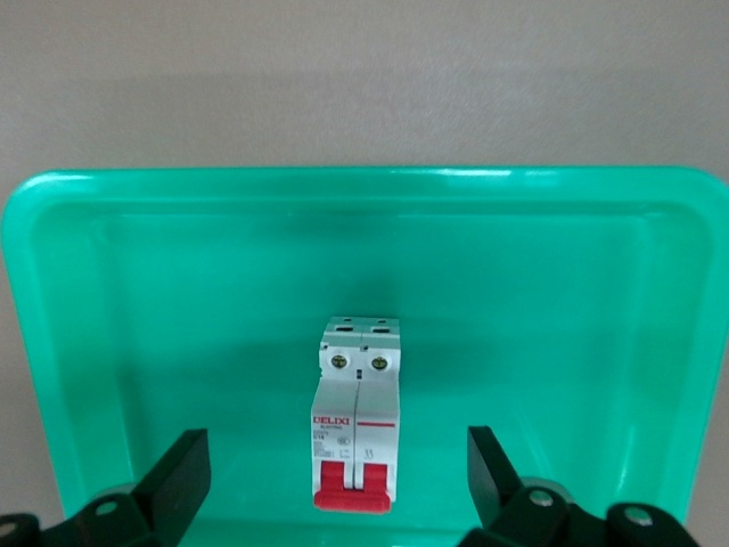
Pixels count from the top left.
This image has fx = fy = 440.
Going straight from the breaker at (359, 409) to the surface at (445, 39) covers 16.3 centimeters.
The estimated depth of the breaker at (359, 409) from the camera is 17.7 centimeters.
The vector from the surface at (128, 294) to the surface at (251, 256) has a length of 7.2 centimeters.
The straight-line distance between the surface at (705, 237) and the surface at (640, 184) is 3.7 centimeters.
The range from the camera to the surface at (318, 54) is 19.7 centimeters.
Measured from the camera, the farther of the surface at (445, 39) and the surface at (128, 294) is the surface at (128, 294).
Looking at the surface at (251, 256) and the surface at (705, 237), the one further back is the surface at (251, 256).
